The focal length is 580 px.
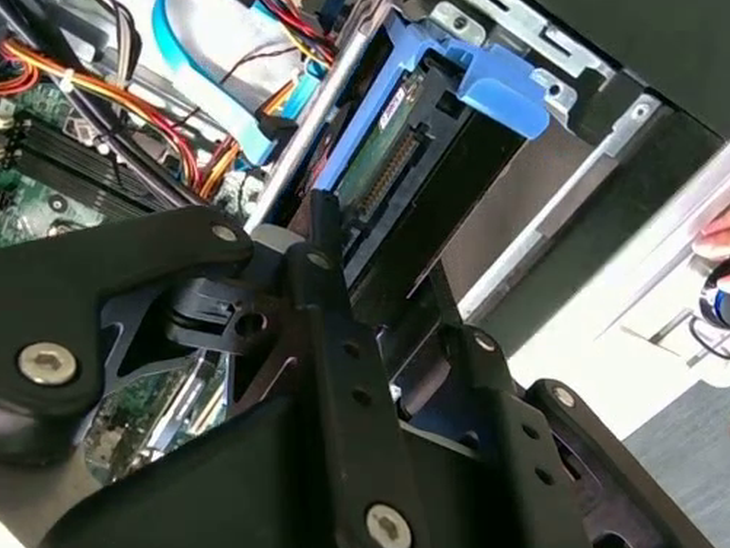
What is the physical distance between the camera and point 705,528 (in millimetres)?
1958

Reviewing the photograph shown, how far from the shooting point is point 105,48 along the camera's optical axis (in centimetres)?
30.4

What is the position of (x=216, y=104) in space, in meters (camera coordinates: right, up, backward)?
(-0.040, 0.046, -0.153)

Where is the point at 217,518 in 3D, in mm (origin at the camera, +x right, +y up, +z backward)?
(-17, -27, -63)

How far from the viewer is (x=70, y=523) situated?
0.182 ft

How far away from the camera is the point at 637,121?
0.574 ft

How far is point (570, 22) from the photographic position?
0.155 metres

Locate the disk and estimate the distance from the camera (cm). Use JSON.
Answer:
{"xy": [391, 162], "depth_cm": 13.5}

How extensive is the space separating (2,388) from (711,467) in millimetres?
2125

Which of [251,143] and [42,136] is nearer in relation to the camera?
[251,143]

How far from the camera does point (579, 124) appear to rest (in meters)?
0.177

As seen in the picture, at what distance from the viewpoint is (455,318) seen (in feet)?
0.441

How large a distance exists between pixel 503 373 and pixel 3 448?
88 millimetres

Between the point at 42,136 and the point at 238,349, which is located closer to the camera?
the point at 238,349

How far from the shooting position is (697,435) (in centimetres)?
172.2

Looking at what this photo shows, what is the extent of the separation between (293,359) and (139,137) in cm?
26.2

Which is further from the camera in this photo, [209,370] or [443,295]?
[209,370]

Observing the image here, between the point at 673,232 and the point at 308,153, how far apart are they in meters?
0.290
